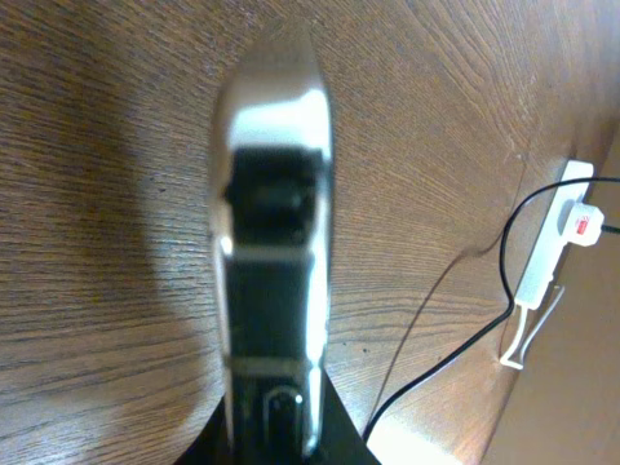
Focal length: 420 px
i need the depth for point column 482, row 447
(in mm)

853

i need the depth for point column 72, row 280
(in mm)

107

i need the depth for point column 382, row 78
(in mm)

188

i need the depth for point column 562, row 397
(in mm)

853

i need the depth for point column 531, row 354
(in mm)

890

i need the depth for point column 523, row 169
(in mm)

419

